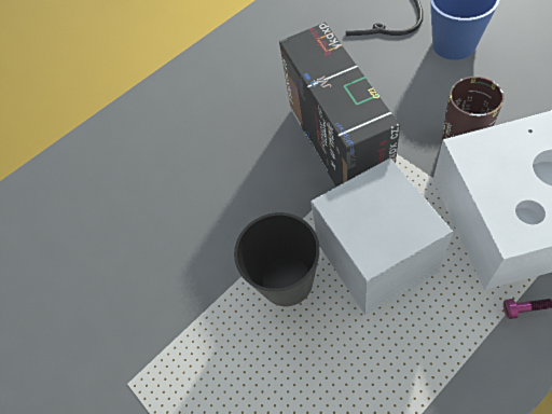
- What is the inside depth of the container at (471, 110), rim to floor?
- 7.7cm
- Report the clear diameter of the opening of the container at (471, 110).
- 5.0cm
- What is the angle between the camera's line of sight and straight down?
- 30°
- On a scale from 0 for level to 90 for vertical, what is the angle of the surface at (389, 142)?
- 90°
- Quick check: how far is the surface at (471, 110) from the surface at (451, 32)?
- 11.0cm
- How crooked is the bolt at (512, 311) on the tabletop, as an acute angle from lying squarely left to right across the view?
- 6°
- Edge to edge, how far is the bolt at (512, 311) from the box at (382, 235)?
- 6.6cm
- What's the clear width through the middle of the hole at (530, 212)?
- 2.6cm
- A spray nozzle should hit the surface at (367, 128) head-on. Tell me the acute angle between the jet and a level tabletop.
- 90°
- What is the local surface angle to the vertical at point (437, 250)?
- 0°
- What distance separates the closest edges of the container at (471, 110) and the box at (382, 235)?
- 9.7cm
